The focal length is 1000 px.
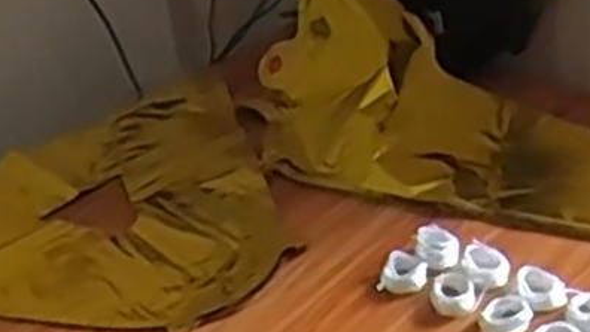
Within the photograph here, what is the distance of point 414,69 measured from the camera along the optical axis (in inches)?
30.07

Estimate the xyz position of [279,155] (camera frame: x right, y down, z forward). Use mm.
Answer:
(-12, -8, 745)

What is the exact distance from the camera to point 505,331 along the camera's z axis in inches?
22.11

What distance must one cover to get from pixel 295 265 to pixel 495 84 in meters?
0.283

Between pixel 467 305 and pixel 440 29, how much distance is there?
0.995ft

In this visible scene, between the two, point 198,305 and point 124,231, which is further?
point 124,231

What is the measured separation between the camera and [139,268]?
64.8cm

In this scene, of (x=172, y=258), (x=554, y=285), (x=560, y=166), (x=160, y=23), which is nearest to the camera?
(x=554, y=285)

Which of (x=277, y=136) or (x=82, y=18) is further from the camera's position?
(x=82, y=18)

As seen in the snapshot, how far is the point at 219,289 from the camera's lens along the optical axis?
616 mm

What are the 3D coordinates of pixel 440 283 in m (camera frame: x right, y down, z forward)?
(0.087, 0.071, 0.601)

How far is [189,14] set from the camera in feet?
3.560

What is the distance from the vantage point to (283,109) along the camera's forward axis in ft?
2.594

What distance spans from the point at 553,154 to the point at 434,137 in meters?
0.091

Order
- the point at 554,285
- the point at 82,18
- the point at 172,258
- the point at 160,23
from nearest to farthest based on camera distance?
the point at 554,285 < the point at 172,258 < the point at 82,18 < the point at 160,23

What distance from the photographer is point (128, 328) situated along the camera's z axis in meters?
0.593

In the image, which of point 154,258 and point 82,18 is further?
point 82,18

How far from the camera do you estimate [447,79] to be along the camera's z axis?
75.5 centimetres

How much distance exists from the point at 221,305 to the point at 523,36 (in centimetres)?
34.9

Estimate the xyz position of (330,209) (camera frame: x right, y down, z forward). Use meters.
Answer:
(0.024, 0.030, 0.686)

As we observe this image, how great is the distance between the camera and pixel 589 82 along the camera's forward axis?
78.9 centimetres

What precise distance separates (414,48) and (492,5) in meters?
0.082

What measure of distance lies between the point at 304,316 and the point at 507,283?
123mm
